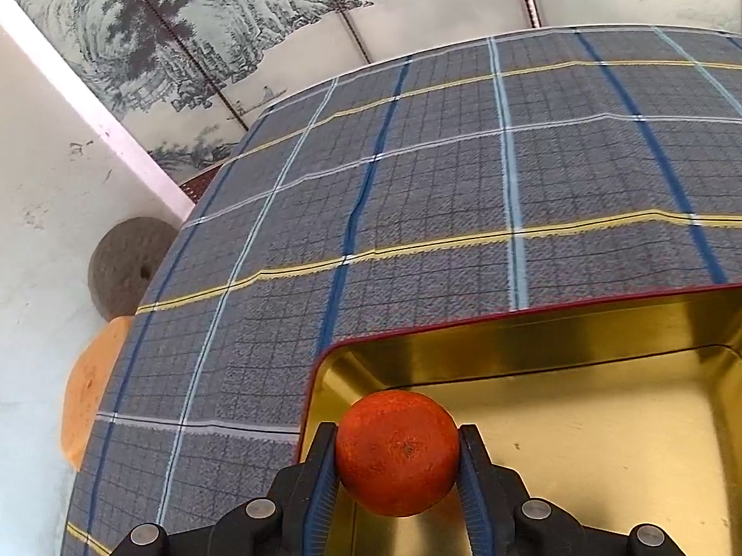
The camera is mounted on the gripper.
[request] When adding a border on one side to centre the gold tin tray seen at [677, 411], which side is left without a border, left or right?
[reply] left
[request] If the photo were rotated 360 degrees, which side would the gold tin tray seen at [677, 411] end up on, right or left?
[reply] right
